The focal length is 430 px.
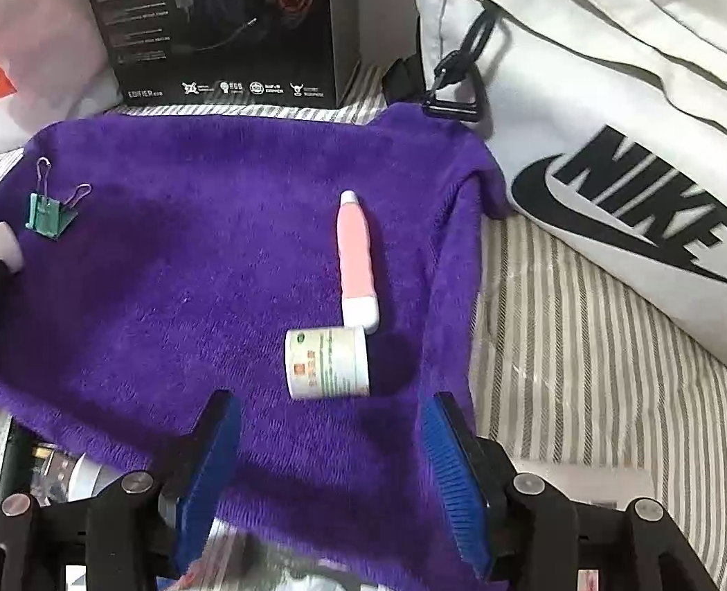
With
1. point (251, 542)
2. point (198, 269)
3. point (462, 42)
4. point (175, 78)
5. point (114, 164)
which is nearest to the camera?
point (251, 542)

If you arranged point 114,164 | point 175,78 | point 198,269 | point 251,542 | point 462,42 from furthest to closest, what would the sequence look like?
point 175,78 → point 114,164 → point 198,269 → point 462,42 → point 251,542

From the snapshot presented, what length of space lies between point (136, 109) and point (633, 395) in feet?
1.455

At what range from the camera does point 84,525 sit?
2.44 inches

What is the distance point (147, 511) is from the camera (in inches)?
2.62

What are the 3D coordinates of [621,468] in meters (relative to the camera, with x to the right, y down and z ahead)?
(0.117, 0.077, 0.155)

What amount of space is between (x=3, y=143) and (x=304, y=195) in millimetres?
352

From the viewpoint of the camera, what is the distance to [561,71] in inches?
6.32

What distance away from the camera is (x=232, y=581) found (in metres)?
0.136

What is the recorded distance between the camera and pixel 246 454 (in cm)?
16.3

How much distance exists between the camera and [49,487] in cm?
14.0

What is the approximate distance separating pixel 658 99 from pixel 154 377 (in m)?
0.266

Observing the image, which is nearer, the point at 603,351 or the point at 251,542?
the point at 251,542

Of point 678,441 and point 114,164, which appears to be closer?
point 678,441

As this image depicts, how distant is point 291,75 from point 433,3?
144mm

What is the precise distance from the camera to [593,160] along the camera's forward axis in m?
0.170

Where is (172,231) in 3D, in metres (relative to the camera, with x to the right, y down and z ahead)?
(-0.113, -0.038, 0.234)

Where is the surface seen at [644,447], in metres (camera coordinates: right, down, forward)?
(0.138, 0.073, 0.164)

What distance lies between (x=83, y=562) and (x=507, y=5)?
0.247 meters

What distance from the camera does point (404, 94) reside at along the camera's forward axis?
1.024 ft

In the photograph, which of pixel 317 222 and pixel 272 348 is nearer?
pixel 272 348

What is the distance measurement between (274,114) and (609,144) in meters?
0.249

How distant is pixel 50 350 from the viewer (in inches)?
7.36
